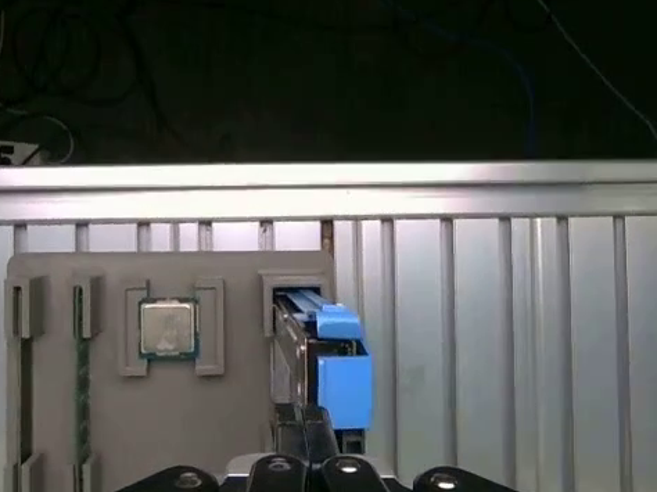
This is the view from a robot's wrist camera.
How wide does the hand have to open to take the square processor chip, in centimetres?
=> 3.5
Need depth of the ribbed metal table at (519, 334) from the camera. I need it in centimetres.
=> 36.3
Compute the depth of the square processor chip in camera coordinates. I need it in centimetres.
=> 33.3
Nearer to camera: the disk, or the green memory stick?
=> disk
